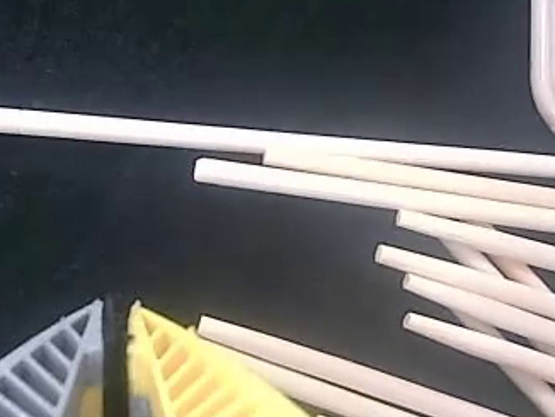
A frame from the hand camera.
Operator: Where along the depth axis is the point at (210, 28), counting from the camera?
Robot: 7.9 in
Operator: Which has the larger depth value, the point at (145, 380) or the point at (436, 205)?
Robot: the point at (436, 205)
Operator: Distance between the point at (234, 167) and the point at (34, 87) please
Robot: 2.1 in
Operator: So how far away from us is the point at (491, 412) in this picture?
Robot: 7.2 in
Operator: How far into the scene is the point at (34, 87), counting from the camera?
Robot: 7.3 in
